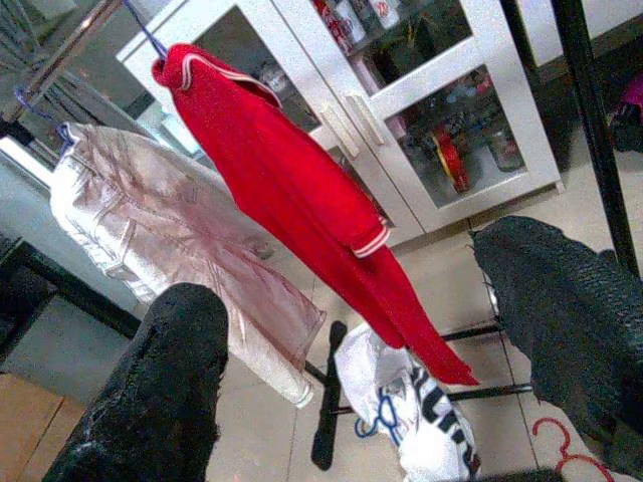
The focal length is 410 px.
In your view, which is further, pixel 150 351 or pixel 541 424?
pixel 541 424

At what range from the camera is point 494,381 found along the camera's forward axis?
0.813 metres

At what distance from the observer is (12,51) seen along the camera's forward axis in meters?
0.917

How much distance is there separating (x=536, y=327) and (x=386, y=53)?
34.82 inches

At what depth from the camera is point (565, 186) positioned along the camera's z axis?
1021 millimetres

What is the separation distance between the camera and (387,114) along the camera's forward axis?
0.902 metres

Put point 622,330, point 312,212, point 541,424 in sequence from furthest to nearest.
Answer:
point 541,424 → point 312,212 → point 622,330

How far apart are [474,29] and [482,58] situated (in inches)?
2.37

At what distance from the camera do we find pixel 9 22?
93.6 cm

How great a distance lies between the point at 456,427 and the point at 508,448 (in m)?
0.092

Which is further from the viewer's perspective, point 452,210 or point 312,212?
point 452,210

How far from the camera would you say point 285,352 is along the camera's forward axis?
606 mm

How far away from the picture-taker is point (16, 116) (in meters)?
0.565

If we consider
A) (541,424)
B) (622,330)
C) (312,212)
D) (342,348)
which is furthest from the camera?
(342,348)

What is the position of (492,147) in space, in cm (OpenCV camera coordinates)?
(42.2, -22.8, 101.3)

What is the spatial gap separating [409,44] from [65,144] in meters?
0.667

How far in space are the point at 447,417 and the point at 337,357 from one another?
1.063ft

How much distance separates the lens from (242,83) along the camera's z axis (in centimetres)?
38.5

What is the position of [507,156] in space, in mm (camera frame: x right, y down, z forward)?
(458, -205, 1009)

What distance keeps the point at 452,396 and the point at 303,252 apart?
1.447 feet

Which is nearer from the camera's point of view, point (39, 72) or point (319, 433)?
point (39, 72)

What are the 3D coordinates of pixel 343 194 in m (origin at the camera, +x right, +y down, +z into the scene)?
(0.018, -0.041, 0.380)

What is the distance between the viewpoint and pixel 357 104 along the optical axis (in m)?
0.882
